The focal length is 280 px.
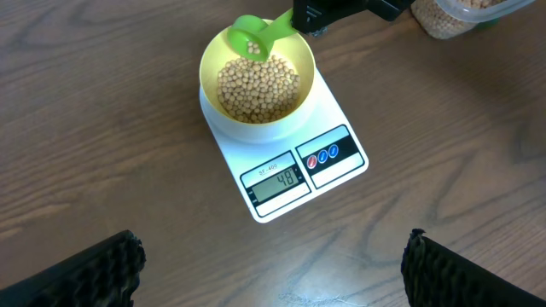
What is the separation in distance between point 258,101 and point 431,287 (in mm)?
257

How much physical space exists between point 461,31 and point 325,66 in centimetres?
18.2

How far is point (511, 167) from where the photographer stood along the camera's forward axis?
34.2 centimetres

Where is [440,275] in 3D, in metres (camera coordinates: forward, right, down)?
(0.076, 0.046, 0.033)

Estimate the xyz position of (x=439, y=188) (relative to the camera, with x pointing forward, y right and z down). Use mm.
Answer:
(337, 201, 43)

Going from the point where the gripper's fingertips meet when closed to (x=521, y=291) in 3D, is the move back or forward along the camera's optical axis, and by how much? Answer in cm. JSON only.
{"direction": "back", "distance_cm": 3.6}

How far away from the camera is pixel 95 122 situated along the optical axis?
14.14 inches

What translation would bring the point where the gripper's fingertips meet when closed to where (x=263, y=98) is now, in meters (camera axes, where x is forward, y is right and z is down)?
(0.217, -0.013, -0.096)

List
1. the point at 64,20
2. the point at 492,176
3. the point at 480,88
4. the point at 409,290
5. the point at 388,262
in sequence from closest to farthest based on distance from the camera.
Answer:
the point at 409,290
the point at 388,262
the point at 492,176
the point at 480,88
the point at 64,20

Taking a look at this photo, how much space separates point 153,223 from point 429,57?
0.419 m

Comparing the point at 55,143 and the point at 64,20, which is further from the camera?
the point at 64,20

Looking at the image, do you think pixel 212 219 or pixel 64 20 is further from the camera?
pixel 64 20

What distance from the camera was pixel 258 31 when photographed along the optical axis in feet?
0.815

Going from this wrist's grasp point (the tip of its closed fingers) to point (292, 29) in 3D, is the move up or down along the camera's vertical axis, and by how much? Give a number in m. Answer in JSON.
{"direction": "up", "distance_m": 0.135}

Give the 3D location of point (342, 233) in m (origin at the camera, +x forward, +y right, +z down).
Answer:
(0.326, 0.079, 0.093)

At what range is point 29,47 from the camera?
0.386m

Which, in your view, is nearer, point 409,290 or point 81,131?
point 409,290

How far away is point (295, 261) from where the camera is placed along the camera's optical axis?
1.047 feet

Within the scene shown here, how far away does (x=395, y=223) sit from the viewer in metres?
0.328

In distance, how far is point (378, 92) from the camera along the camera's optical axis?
366mm

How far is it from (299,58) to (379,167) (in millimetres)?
164

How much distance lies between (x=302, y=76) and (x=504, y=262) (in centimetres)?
31.7

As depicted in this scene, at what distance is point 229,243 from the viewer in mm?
324

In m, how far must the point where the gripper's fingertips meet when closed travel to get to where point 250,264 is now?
0.244

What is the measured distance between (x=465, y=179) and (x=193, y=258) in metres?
0.342

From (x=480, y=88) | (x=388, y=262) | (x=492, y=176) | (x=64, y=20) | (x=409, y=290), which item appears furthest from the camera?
(x=64, y=20)

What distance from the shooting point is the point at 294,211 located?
332 millimetres
